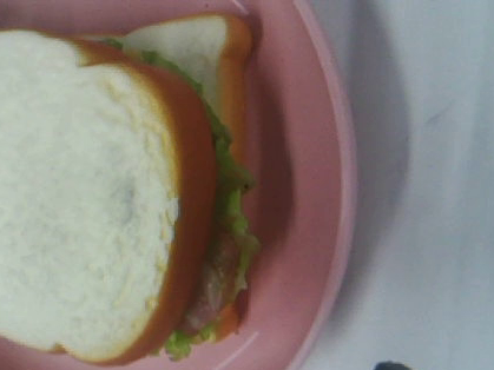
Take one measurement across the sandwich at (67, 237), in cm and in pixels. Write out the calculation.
Actual span ~ 9.7 cm
Edge pixels: (63, 350), (75, 37)
Apparent span = sqrt((75 - 63)**2 + (350 - 37)**2) = 313 px
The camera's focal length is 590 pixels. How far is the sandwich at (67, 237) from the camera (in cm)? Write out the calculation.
Depth = focal length * actual span / apparent span = 590 * 9.7 / 313 = 18.3 cm
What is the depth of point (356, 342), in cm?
20.4
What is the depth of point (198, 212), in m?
0.171
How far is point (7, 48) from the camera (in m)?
0.180
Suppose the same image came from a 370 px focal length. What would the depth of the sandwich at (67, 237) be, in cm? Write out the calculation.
Depth = focal length * actual span / apparent span = 370 * 9.7 / 313 = 11.5 cm
